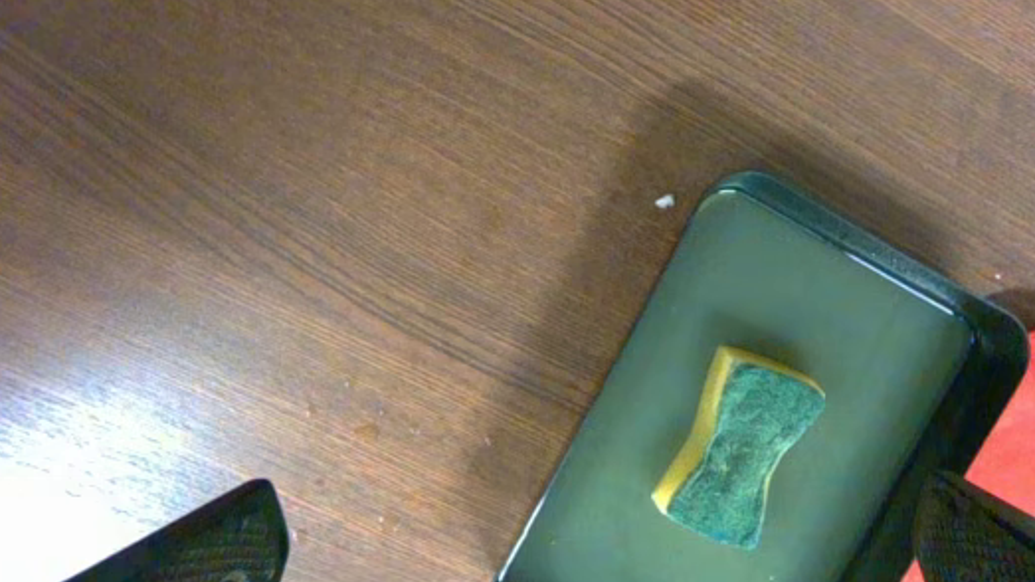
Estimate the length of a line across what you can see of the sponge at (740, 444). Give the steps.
Actual size: about 9.7 cm
Edge pixels: (701, 534), (777, 362)
Apparent size = sqrt((777 - 701)^2 + (534 - 362)^2) = 188 px
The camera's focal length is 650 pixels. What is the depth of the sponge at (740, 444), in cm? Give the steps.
Depth = focal length * actual size / apparent size = 650 * 9.7 / 188 = 33.5 cm
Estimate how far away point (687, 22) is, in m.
0.33
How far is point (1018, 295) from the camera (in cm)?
35.8
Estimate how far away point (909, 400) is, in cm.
35.7
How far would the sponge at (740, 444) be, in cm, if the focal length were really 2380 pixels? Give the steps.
Depth = focal length * actual size / apparent size = 2380 * 9.7 / 188 = 122.8 cm
